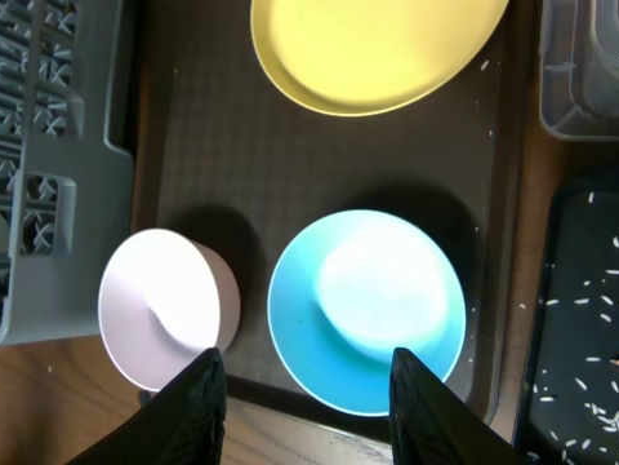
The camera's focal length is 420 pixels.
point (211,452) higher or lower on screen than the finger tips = lower
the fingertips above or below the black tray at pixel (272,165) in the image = below
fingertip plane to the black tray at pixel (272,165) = 9.7 inches
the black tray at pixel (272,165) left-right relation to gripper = left
